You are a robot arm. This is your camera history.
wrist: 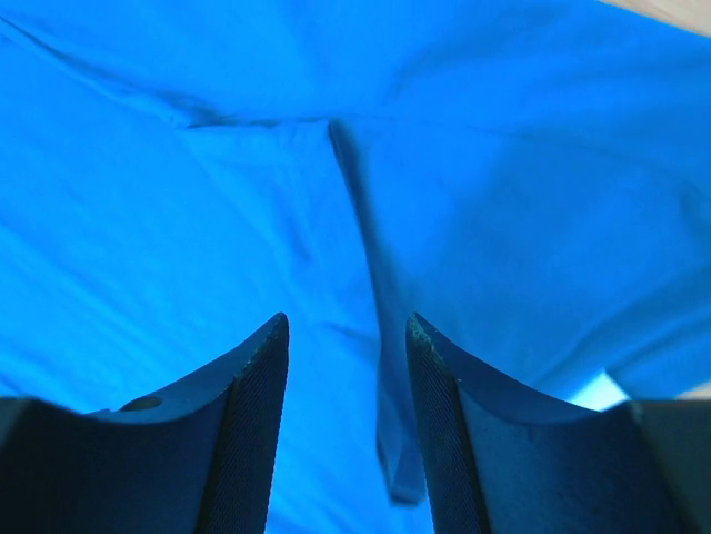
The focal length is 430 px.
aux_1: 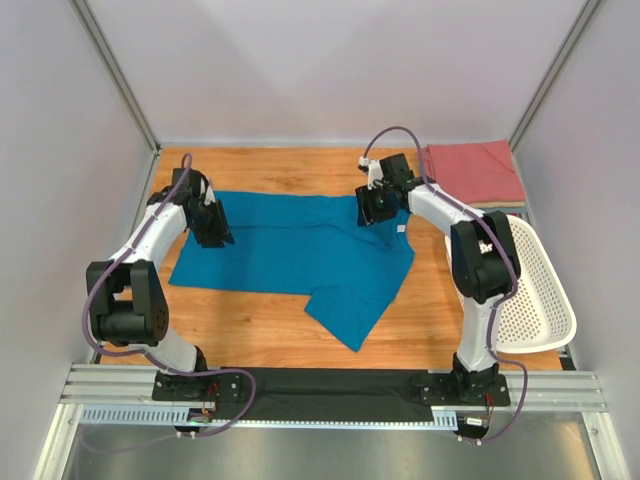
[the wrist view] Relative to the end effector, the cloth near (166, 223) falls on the left.
